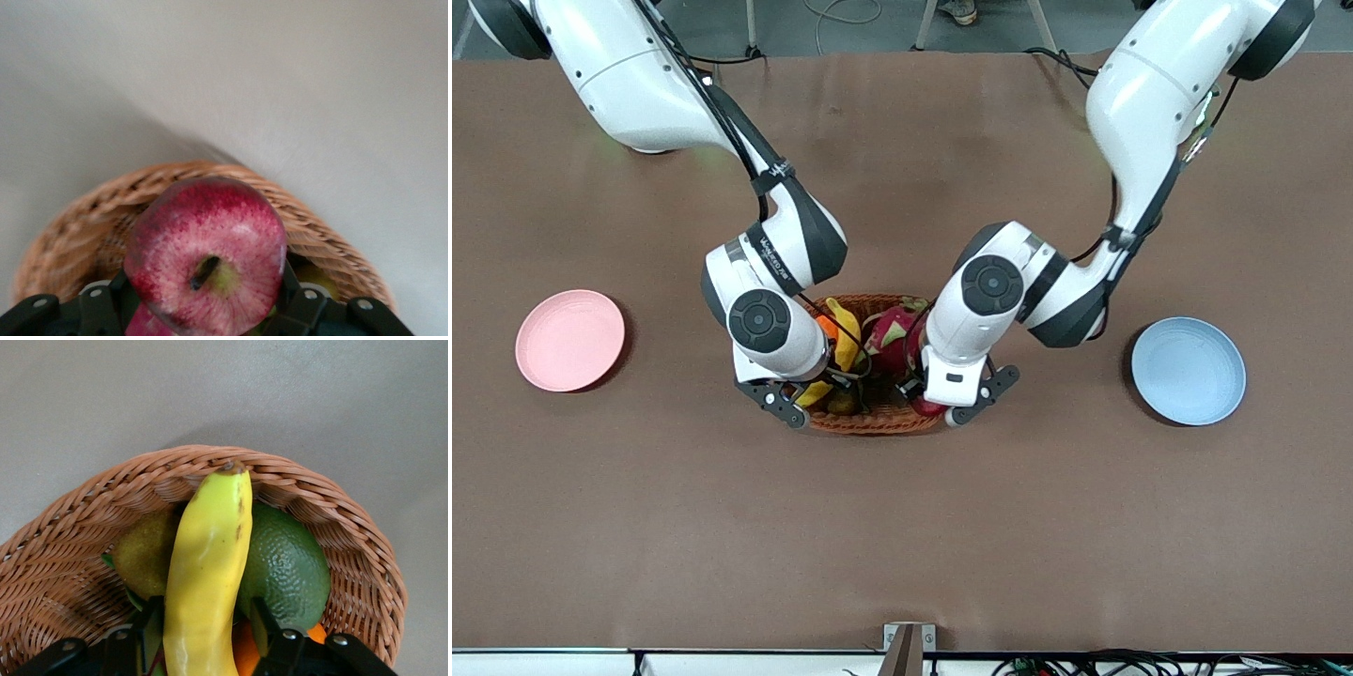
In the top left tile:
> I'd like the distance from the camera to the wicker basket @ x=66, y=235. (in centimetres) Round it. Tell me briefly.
The distance from the camera to the wicker basket @ x=66, y=235 is 17 cm.
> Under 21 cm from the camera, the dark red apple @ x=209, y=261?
yes
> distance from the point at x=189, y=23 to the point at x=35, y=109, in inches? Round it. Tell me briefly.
The point at x=189, y=23 and the point at x=35, y=109 are 5 in apart.
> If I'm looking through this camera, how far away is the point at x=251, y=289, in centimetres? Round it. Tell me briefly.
The camera is separated from the point at x=251, y=289 by 11 cm.
